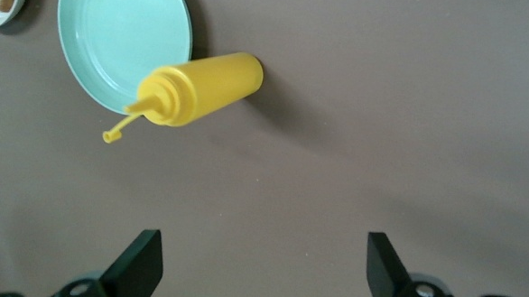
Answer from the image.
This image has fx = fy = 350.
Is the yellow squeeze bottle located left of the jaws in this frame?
yes
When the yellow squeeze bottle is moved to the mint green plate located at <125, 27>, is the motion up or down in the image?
up
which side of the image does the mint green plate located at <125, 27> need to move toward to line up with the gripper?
right
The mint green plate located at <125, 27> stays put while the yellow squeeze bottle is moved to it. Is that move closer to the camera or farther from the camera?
farther
